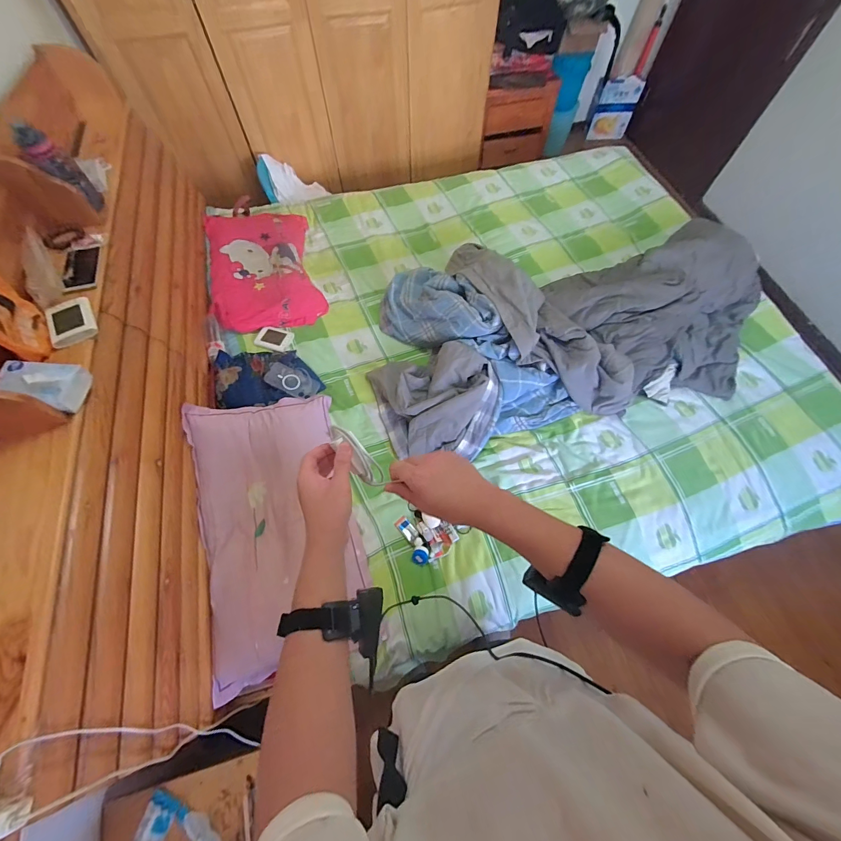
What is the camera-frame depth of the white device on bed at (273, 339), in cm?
131.7
